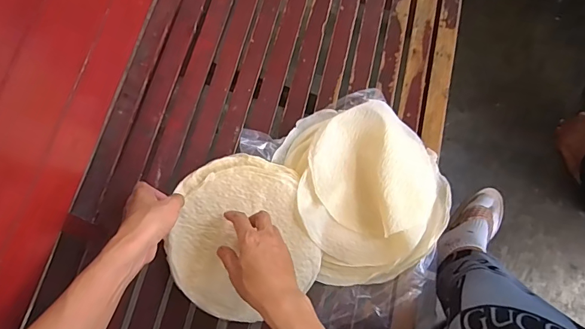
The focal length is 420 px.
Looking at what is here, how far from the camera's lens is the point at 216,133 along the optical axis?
1.989 feet

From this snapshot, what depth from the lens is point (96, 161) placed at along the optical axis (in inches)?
22.43

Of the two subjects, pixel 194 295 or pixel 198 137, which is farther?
pixel 198 137

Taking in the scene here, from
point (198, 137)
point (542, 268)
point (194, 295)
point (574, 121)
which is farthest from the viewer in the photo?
point (574, 121)

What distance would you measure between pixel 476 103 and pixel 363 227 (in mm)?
773

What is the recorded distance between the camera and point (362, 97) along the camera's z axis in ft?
2.009

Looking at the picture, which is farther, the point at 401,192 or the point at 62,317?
the point at 401,192

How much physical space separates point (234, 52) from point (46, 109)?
32.7cm

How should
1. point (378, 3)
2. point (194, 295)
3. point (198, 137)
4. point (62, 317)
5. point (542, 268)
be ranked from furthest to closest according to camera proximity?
point (542, 268)
point (378, 3)
point (198, 137)
point (194, 295)
point (62, 317)

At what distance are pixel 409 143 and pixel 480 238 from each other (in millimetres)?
289

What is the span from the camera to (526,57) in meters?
1.142

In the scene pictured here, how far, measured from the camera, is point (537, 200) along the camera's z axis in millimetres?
1019

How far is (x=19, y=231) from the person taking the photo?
36.6 cm

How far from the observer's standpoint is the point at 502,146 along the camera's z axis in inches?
43.33

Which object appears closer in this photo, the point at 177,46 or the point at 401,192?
the point at 401,192

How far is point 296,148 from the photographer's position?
1.935 ft

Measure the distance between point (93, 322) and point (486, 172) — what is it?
3.261 ft

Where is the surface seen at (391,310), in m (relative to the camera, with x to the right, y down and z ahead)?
(0.127, 0.187, 0.531)

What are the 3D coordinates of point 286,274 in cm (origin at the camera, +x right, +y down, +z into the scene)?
(-0.6, 11.6, 43.8)

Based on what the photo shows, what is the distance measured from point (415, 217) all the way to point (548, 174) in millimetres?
706

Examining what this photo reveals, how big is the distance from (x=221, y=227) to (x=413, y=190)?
25.8cm

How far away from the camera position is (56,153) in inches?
15.48

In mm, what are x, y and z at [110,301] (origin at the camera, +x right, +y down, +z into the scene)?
(-173, 130, 394)
